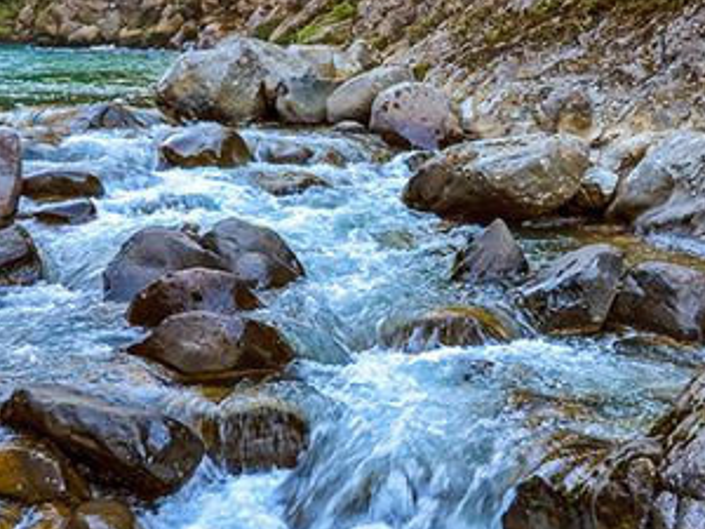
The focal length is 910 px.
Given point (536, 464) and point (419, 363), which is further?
point (419, 363)

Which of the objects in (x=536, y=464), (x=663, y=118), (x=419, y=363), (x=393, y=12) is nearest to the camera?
(x=536, y=464)

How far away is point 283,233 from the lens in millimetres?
8339

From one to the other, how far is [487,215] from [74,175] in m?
4.09

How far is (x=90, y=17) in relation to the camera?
23.2 metres

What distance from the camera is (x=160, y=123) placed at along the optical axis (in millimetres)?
12022

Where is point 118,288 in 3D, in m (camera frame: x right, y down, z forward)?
(-1.70, 0.18, 6.97)

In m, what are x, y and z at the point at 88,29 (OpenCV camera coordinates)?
(-6.23, -5.61, 22.81)

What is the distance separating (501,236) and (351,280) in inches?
49.1

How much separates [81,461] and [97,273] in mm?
2802

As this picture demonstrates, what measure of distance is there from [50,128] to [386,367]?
7135 millimetres

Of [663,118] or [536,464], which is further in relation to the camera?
[663,118]

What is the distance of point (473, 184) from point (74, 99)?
752cm

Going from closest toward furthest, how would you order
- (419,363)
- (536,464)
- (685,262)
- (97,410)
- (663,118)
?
1. (536,464)
2. (97,410)
3. (419,363)
4. (685,262)
5. (663,118)

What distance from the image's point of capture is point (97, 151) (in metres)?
10.4

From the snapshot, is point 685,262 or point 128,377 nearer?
point 128,377

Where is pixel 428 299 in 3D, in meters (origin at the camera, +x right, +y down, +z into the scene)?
(0.59, 0.27, 6.83)

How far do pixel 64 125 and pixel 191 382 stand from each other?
6855mm

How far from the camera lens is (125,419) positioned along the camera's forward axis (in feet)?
16.0

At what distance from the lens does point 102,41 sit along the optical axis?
887 inches

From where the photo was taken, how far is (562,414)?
4.82 meters

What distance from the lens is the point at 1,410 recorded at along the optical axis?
198 inches

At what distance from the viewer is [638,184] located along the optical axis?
830 centimetres
